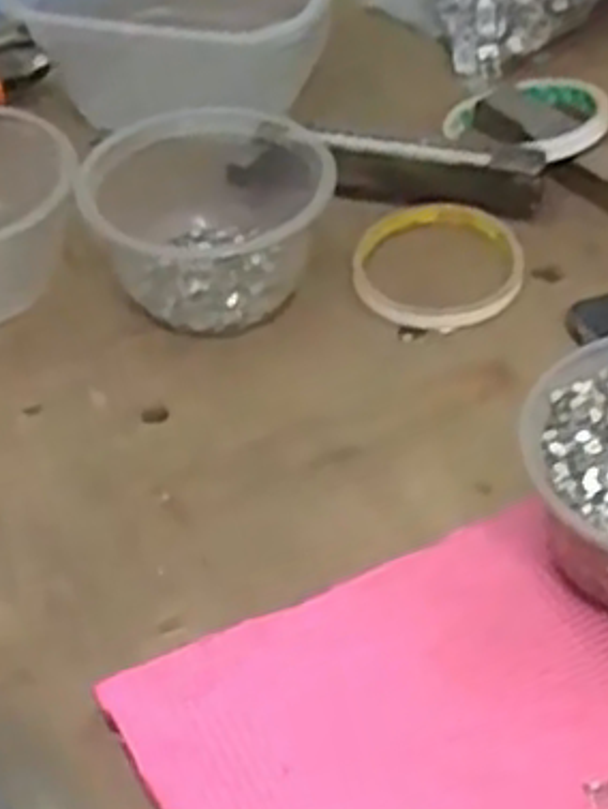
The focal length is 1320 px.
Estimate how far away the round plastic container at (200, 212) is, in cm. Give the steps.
Edges: (74, 190), (336, 190)
True size: about 12.5 cm
Size in the image = 336 - 74 = 262 px
Depth = focal length * true size / size in the image = 1320 * 12.5 / 262 = 63.0 cm
